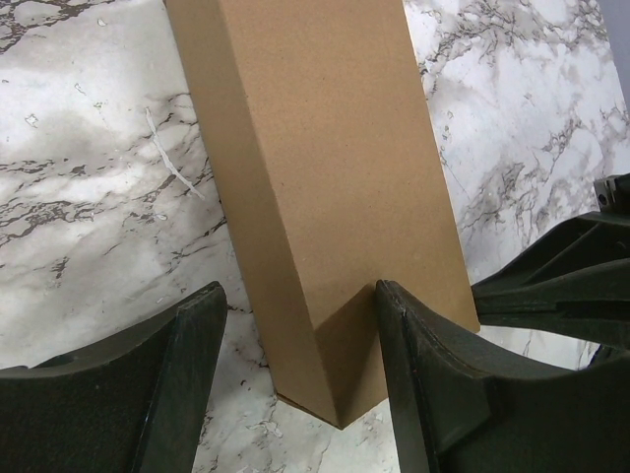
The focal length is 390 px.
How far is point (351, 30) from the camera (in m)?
0.152
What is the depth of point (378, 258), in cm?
15.1
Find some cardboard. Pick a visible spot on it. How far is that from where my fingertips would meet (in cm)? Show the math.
Where the fingertips would meet: at (299, 289), depth ≈ 14.9 cm
Cardboard: at (307, 88), depth ≈ 13.8 cm
Forward = object depth - fingertip depth = 13.8 - 14.9 = -1.1 cm
Right of the fingertips ≈ 0.3 cm
Down from the fingertips ≈ -7.4 cm
Distance = sqrt(forward^2 + right^2 + down^2) = sqrt((-1.1)^2 + 0.3^2 + (-7.4)^2) = 7.5 cm
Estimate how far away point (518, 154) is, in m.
0.324
